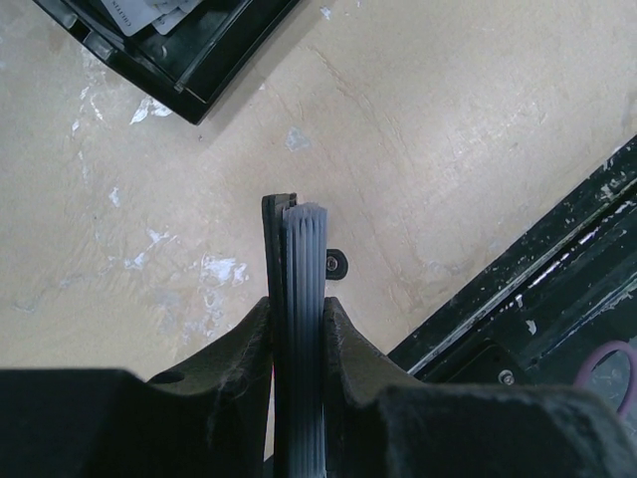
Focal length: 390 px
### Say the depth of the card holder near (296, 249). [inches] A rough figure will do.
4 inches

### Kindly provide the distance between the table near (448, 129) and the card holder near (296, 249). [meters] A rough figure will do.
0.22 meters

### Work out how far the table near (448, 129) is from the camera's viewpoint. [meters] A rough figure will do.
0.29 meters

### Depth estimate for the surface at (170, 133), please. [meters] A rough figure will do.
0.27 meters

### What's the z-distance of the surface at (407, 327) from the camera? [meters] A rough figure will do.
0.32 meters

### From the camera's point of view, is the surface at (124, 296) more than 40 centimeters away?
No

